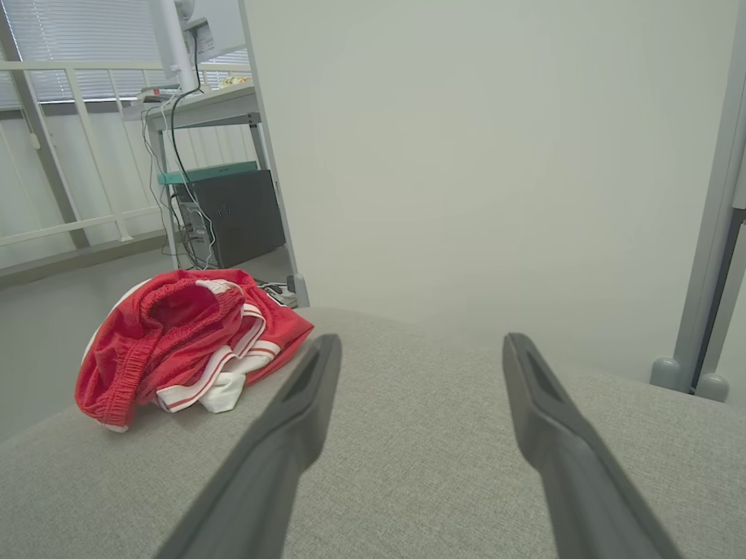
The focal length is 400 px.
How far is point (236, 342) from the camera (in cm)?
43.2
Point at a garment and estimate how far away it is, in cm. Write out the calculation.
Pixel: (179, 342)
Endpoints: (125, 431), (249, 275)
Size in pixels = √((249 − 125)² + (431 − 275)²) = 199 px
True size ≈ 20.8 cm
Depth = focal length × true size / size in pixels = 400 × 20.8 / 199 = 41.8 cm
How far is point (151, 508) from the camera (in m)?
0.295
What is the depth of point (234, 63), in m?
1.467
